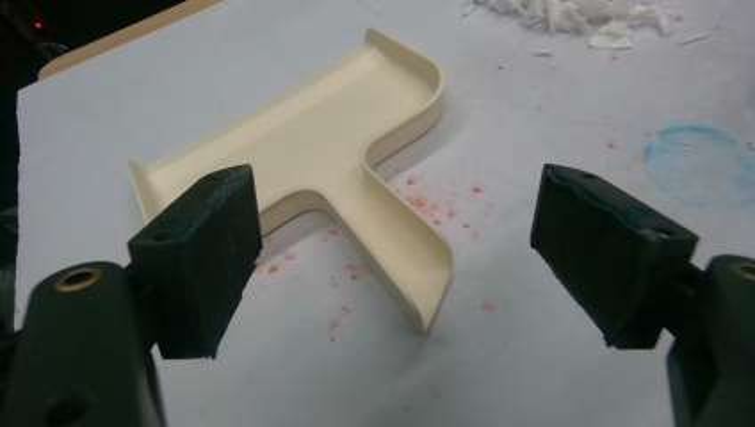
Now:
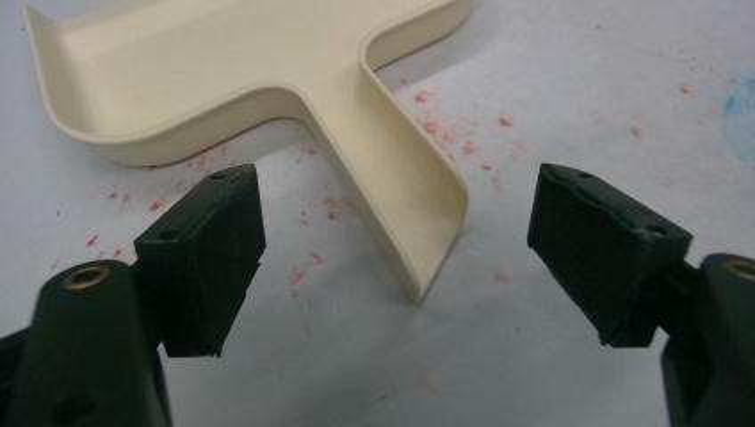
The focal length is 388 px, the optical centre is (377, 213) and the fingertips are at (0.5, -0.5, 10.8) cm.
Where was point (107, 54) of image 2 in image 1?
[180, 182]
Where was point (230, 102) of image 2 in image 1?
[272, 205]
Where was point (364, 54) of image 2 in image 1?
[363, 157]
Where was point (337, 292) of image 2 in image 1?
[363, 333]
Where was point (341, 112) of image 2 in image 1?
[352, 200]
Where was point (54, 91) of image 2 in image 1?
[148, 215]
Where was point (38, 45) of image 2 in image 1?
[137, 185]
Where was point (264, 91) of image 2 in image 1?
[295, 194]
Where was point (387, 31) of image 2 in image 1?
[380, 138]
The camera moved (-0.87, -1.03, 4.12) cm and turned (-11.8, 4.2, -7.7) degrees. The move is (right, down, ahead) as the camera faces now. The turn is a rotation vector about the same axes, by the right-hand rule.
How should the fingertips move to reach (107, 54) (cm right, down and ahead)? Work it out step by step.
Match in image 1: (180, 182)
Lens distortion: small
With the camera's turn undone = (180, 182) rotated by (11.8, -4.2, 7.7) degrees = (144, 65)
Disparity in x = 144 - 107 = 37 px
Pixels from centre = 144 - 377 = -233 px
Depth = (focal length * move right - pixels from centre * move ahead) / disparity = (388 * (-0.87) - (-233) * 4.12) / 37 = (-337.56 - (-959.96)) / 37 = 622.4 / 37 = 16.8 cm
Right of the camera ≈ -11.8 cm
Down from the camera ≈ -7.0 cm
Offset = (right, down, depth) - fingertips = (-11.8, -7.0, 16.8) - (0.5, -0.5, 10.8) = (-12.3, -6.5, 6.0) cm
Between the fingers? no
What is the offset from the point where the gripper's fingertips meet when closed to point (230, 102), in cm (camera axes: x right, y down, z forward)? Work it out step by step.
Match in image 1: (272, 205)
Lens distortion: small
With the camera's turn undone = (272, 205) rotated by (11.8, -4.2, 7.7) degrees = (245, 106)
Disparity in x = 245 - 230 = 15 px
Pixels from centre = 245 - 377 = -132 px
Depth = (focal length * move right - pixels from centre * move ahead) / disparity = (388 * (-0.87) - (-132) * 4.12) / 15 = (-337.56 - (-543.84)) / 15 = 206.28 / 15 = 13.8 cm
Right of the camera = (x - centre x) * depth / focal length = (230 - 377) * 13.8 / 388 = -5.2 cm
Down from the camera = (y - centre y) * depth / focal length = (102 - 213) * 13.8 / 388 = -3.9 cm
Offset = (right, down, depth) - fingertips = (-5.2, -3.9, 13.8) - (0.5, -0.5, 10.8) = (-5.7, -3.4, 3.0) cm
Between the fingers? no
